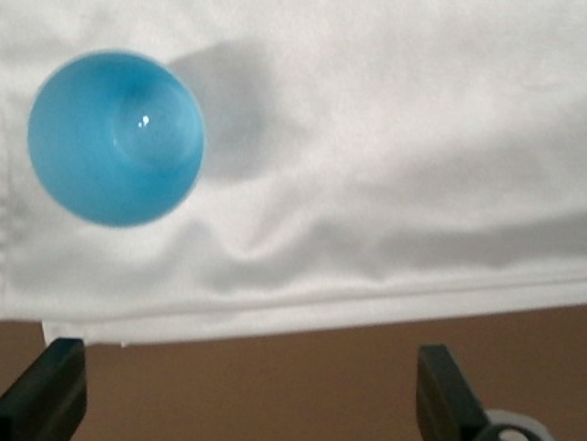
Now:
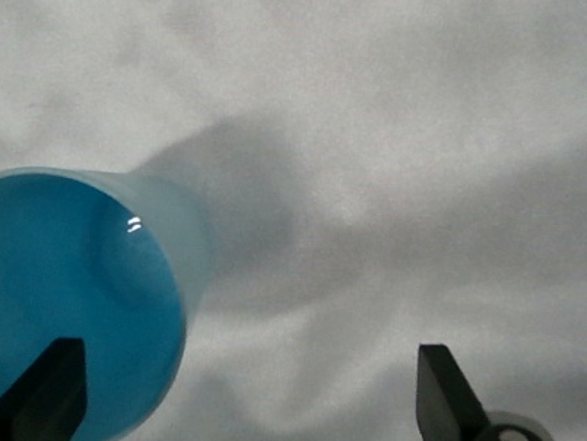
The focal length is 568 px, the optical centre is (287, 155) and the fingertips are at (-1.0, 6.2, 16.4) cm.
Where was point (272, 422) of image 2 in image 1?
[236, 251]
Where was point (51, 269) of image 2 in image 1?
[96, 132]
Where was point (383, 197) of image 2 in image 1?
[326, 108]
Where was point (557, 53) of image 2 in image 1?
[451, 21]
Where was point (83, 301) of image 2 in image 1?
[113, 158]
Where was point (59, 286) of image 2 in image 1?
[100, 144]
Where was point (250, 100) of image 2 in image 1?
[243, 30]
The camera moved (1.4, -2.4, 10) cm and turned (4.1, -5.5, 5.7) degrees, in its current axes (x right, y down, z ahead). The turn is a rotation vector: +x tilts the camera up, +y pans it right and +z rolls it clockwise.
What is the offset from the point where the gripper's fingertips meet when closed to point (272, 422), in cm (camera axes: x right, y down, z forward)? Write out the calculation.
Same point in image 1: (236, 251)
Lens distortion: small
Without the rotation = (236, 251) rotated by (-4.1, 5.5, -5.7) degrees = (302, 295)
Shift in y = 295 - 422 = -127 px
Pixels from centre = 295 - 155 = 140 px
Depth = (focal length * move down - pixels from centre * move ahead) / shift = (568 * (-2.4) - 140 * 10) / (-127) = (-1363.2 - 1400) / (-127) = -2763.2 / (-127) = 21.8 cm
Right of the camera = (x - centre x) * depth / focal length = (272 - 287) * 21.8 / 568 = -0.6 cm
Down from the camera = (y - centre y) * depth / focal length = (422 - 155) * 21.8 / 568 = 10.2 cm
Offset = (right, down, depth) - fingertips = (-0.6, 10.2, 21.8) - (-1.0, 6.2, 16.4) = (0.4, 4.0, 5.4) cm
Between the fingers? no
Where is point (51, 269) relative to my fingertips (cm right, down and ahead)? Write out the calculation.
Same point in image 1: (96, 132)
Lens distortion: small
Without the rotation = (96, 132) rotated by (-4.1, 5.5, -5.7) degrees = (155, 189)
Shift in x = 155 - 51 = 104 px
Pixels from centre = 155 - 287 = -132 px
Depth = (focal length * move right - pixels from centre * move ahead) / shift = (568 * 1.4 - (-132) * 10) / 104 = (795.2 - (-1320)) / 104 = 2115.2 / 104 = 20.3 cm
Right of the camera = (x - centre x) * depth / focal length = (51 - 287) * 20.3 / 568 = -8.4 cm
Down from the camera = (y - centre y) * depth / focal length = (269 - 155) * 20.3 / 568 = 4.1 cm
Offset = (right, down, depth) - fingertips = (-8.4, 4.1, 20.3) - (-1.0, 6.2, 16.4) = (-7.4, -2.1, 3.9) cm
Between the fingers? no
